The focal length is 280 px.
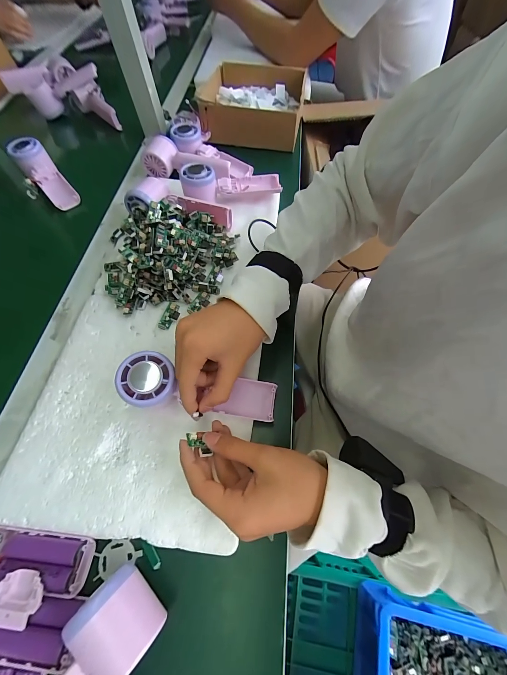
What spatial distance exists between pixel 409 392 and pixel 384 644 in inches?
17.12

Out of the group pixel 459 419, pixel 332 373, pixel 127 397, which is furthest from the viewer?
pixel 332 373

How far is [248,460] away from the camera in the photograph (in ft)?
0.809

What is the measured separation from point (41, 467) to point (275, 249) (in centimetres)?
33.6

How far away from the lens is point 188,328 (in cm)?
26.5

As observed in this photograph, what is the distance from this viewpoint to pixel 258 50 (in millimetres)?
700

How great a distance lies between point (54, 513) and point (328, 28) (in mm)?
1020

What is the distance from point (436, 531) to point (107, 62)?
125.7 centimetres

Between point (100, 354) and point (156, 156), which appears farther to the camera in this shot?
point (156, 156)

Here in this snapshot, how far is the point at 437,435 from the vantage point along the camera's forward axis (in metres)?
0.238

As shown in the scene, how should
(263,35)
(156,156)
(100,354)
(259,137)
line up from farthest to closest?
(263,35) → (259,137) → (156,156) → (100,354)

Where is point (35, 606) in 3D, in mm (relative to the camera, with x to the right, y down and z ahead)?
(-176, 218, 235)

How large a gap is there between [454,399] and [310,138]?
63.4 centimetres

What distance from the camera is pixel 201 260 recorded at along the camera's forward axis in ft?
1.369

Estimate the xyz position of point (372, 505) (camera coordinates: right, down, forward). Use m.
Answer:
(0.098, 0.137, 0.224)

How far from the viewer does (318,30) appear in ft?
2.069

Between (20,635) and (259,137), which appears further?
(259,137)

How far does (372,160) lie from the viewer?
0.901 ft

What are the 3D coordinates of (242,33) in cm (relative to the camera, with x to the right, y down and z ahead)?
(-2.8, -79.6, 71.9)

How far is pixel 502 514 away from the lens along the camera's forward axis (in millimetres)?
228

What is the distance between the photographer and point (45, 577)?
0.818 ft

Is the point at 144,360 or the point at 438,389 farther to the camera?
the point at 144,360

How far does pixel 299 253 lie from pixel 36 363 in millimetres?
353
